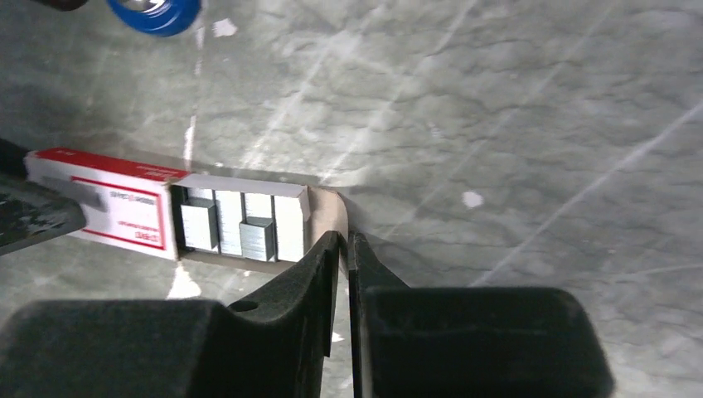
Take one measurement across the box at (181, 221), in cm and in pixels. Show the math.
Actual size ≈ 3.9 cm
Endpoints: (176, 259), (190, 172)
Size in pixels = √((190 − 176)² + (259 − 172)²) = 88 px
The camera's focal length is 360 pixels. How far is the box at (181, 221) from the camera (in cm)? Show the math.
Distance from the camera = focal length × actual size ÷ size in pixels = 360 × 3.9 ÷ 88 = 16.0 cm
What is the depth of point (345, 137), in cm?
13.8
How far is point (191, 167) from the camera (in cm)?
15.6
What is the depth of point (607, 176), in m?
0.125
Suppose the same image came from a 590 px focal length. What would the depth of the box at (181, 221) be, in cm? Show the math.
Distance from the camera = focal length × actual size ÷ size in pixels = 590 × 3.9 ÷ 88 = 26.1 cm
